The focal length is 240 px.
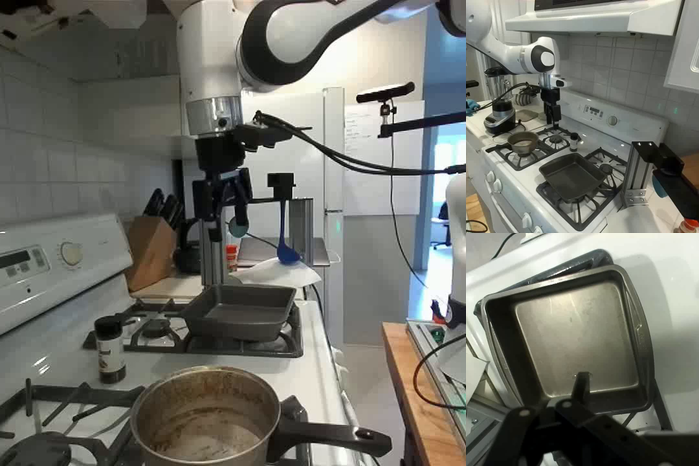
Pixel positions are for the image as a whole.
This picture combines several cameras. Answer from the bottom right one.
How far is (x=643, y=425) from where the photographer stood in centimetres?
46.3

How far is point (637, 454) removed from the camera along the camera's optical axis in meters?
0.073

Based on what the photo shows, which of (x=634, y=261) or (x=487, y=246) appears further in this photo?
(x=487, y=246)

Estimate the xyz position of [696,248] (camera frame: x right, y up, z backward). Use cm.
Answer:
(16.6, 14.8, -33.1)

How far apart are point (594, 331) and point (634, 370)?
9.3 centimetres

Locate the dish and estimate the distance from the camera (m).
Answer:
(579, 336), 0.396 m

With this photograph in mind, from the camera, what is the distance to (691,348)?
15.10 inches

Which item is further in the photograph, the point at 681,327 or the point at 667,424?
the point at 667,424

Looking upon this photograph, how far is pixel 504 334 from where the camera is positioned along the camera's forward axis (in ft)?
1.278

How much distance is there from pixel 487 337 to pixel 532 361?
0.085 meters

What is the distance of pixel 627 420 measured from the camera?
454 mm

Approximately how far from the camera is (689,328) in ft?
1.225

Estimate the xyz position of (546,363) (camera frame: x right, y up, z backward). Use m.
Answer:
(-0.062, -0.024, -0.429)

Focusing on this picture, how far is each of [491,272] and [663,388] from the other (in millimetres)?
364

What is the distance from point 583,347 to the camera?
0.401 metres

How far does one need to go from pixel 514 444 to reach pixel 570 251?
34.5 cm

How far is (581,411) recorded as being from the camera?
111 mm

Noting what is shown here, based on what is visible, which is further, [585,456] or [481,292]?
[481,292]
